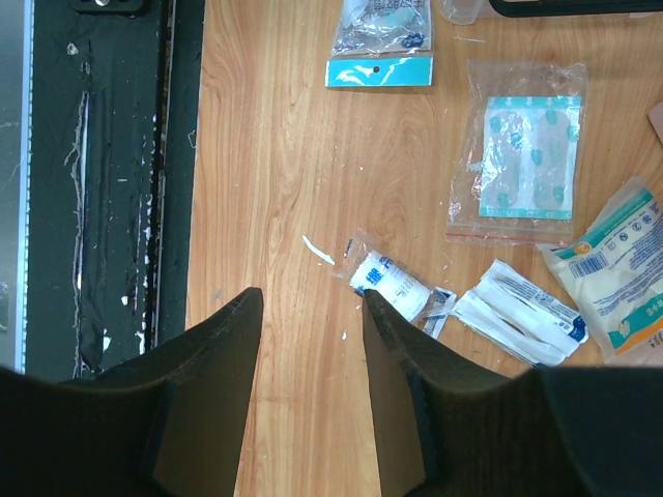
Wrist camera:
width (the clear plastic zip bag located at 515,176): 82 mm
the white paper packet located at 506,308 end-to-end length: 83 mm
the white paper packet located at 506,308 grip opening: 51 mm
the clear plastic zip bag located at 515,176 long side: 132 mm
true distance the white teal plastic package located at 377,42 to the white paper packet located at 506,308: 216 mm
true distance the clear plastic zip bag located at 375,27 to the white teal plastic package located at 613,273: 237 mm
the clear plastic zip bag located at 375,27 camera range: 293 mm
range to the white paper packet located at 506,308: 294 mm
